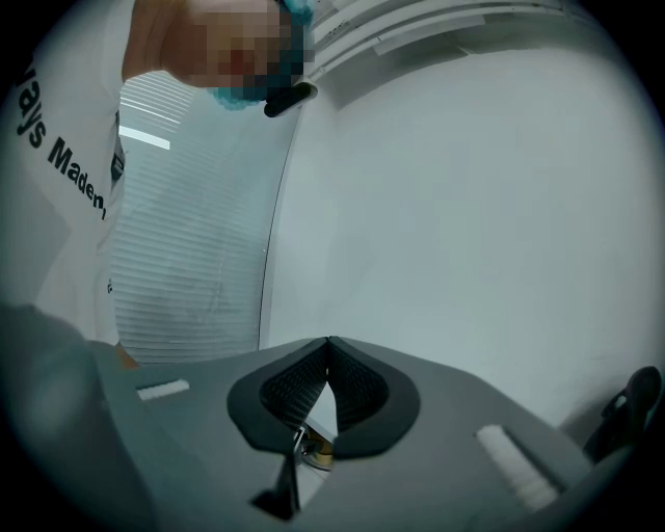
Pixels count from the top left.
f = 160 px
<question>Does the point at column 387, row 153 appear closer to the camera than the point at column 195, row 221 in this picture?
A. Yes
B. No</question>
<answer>B</answer>
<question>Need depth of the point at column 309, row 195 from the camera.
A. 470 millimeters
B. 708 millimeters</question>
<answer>B</answer>
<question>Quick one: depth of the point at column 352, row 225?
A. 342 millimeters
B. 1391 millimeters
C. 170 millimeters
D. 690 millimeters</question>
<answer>D</answer>
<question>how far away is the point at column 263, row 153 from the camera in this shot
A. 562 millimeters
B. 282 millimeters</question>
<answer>A</answer>
